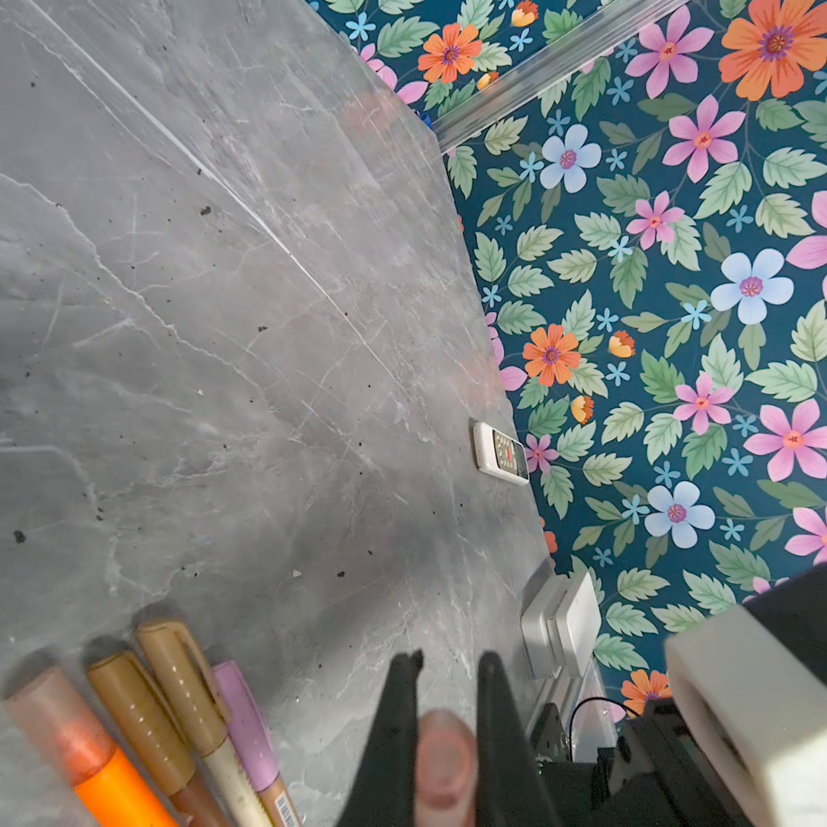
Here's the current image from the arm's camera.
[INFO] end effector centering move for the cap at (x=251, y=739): 94 mm left, 130 mm down.
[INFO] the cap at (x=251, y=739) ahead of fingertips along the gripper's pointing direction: 64 mm.
